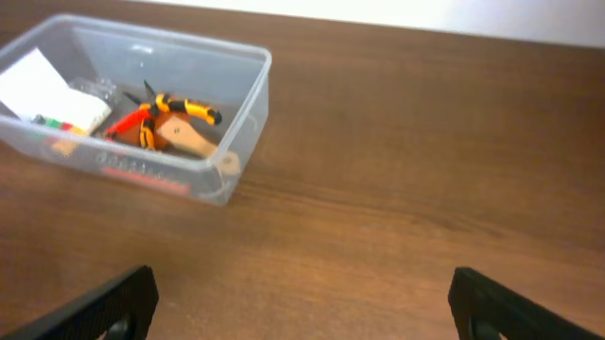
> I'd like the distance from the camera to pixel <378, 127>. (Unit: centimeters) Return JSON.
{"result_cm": 44}
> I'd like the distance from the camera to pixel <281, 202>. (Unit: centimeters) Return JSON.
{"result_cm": 37}
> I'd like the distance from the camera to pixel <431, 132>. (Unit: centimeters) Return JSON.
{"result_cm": 43}
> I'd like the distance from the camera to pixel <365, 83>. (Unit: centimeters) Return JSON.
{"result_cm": 49}
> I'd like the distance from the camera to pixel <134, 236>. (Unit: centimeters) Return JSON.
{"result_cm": 34}
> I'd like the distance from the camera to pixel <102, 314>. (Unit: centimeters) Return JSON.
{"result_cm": 7}
